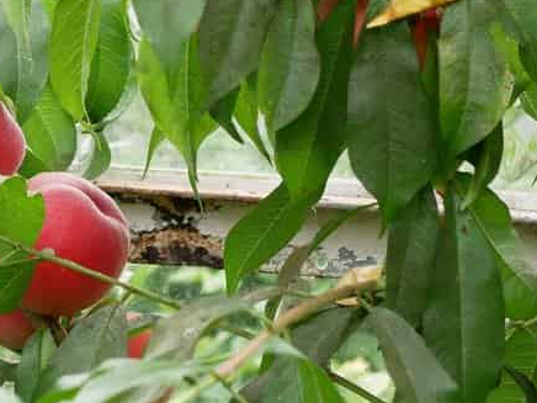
[request] The ripe peach near <78, 243>: how long? Tell me briefly.
[reply] Roughly 7 centimetres.
